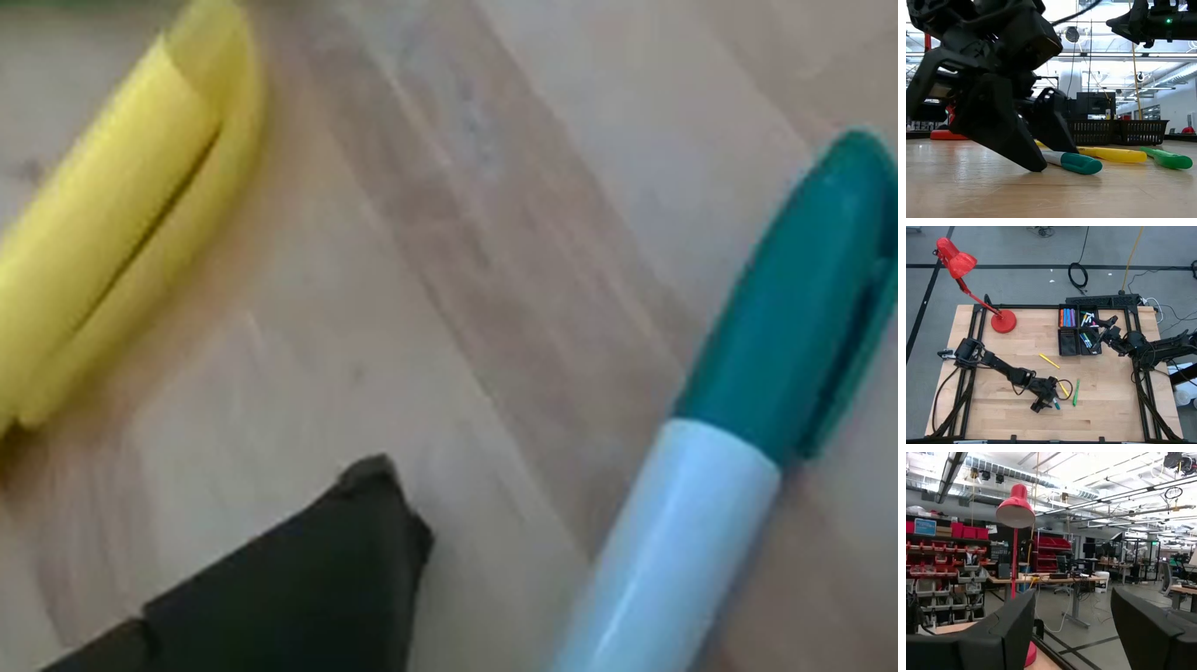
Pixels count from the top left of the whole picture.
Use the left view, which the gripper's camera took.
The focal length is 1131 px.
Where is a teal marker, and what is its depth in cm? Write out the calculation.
Position in the image: (704, 527)
Endpoints: (621, 514), (738, 574)
Apparent size = √((738 - 621)² + (574 - 514)²) = 131 px
Physical size ≈ 1.2 cm
Depth = focal length · physical size / apparent size = 1131 · 1.2 / 131 = 10.4 cm
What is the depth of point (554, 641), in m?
0.11
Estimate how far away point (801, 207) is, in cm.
11.4
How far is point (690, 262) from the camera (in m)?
0.13
